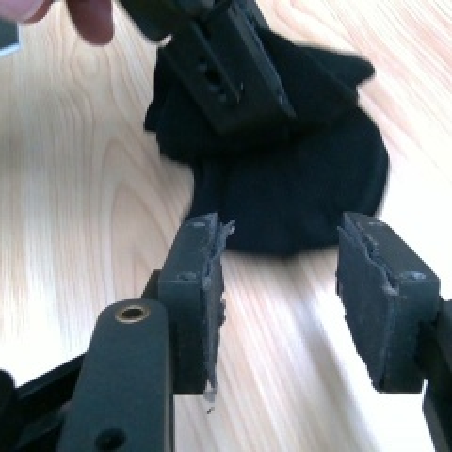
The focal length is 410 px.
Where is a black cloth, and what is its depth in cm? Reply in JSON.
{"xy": [283, 176], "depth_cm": 16.5}
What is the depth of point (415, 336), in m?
0.070
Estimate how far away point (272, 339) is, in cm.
14.1
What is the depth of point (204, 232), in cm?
8.9
